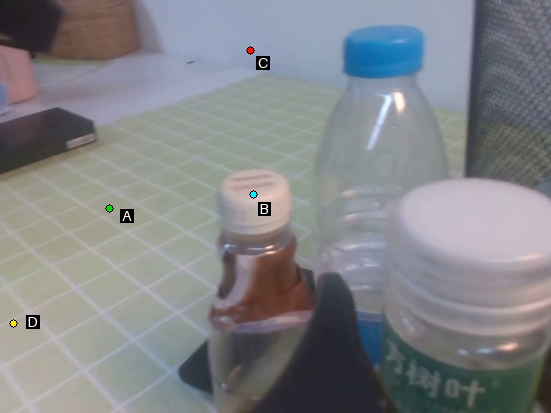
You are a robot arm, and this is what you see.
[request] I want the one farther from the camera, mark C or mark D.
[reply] mark C
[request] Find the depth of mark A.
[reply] 51.0 centimetres
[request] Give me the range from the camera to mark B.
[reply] 21.7 centimetres
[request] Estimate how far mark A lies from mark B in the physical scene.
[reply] 33.0 centimetres
